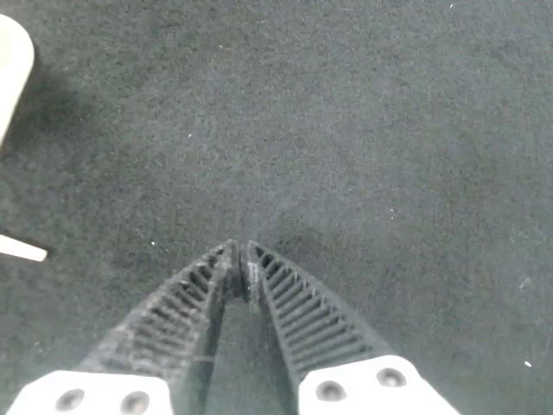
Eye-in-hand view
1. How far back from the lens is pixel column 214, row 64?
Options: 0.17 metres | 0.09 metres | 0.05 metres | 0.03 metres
0.17 metres
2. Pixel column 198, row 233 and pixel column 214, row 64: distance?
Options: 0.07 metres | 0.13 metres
0.07 metres
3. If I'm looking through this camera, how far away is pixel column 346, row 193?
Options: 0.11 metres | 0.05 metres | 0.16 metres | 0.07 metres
0.16 metres
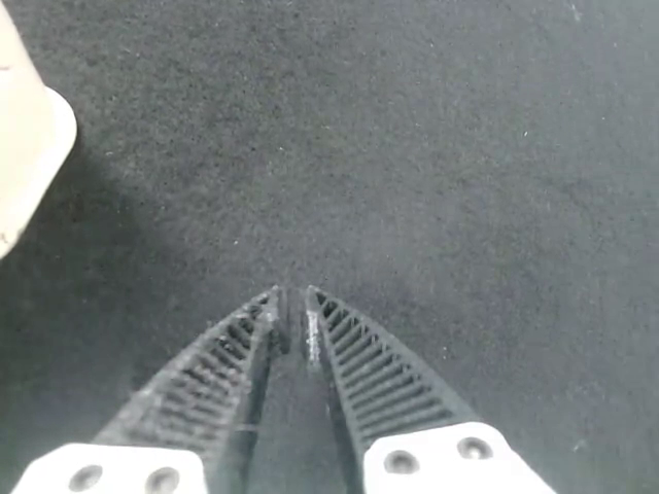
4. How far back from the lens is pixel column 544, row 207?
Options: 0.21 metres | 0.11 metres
0.21 metres
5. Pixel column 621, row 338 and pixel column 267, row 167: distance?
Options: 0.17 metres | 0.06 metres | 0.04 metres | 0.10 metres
0.17 metres
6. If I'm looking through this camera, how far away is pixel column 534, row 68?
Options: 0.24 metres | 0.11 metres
0.24 metres
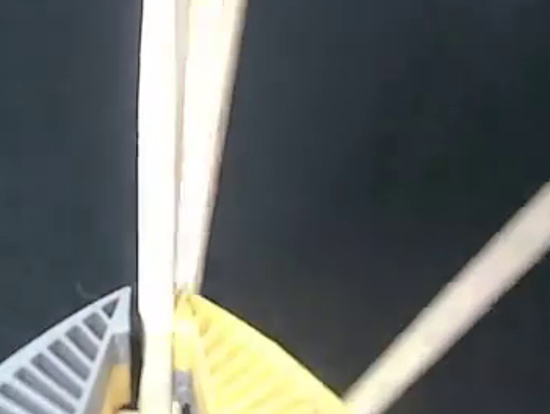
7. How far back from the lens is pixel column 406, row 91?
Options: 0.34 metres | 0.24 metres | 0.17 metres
0.24 metres
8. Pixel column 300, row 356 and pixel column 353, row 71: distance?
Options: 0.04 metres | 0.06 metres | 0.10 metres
0.10 metres
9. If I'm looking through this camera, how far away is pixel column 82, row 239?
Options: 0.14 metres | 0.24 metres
0.24 metres
